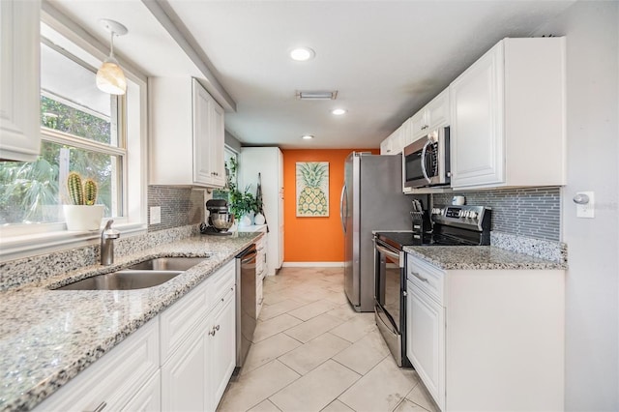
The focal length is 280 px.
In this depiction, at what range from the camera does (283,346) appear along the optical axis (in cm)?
237

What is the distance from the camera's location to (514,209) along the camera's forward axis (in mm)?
1852

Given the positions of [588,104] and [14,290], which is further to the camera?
[588,104]

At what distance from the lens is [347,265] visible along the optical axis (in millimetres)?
3537

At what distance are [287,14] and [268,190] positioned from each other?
10.9ft

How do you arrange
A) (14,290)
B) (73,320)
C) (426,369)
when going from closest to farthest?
(73,320)
(14,290)
(426,369)

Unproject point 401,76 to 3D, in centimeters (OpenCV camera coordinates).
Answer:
(74, -103, 221)

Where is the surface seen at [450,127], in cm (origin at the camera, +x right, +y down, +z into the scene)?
(102, -57, 201)

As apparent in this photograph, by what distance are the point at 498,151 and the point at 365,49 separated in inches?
40.7

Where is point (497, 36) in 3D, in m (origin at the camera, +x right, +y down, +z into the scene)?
(1.15, -1.04, 1.69)

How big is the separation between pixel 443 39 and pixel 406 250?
1386 mm

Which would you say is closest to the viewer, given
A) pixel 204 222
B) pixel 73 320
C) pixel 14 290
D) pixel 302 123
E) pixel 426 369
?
pixel 73 320

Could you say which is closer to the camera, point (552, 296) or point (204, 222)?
point (552, 296)

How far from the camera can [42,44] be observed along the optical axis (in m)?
1.35

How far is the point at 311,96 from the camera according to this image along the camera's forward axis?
2.52 metres

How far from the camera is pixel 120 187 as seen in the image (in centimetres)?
190

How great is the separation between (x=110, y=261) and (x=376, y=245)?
7.30ft

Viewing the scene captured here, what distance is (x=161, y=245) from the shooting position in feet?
6.84

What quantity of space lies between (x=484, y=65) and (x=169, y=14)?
1.78 m

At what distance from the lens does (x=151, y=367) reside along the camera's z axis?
3.02 ft

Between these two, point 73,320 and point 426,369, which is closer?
point 73,320

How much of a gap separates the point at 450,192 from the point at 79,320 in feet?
9.12

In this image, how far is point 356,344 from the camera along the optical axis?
243 centimetres
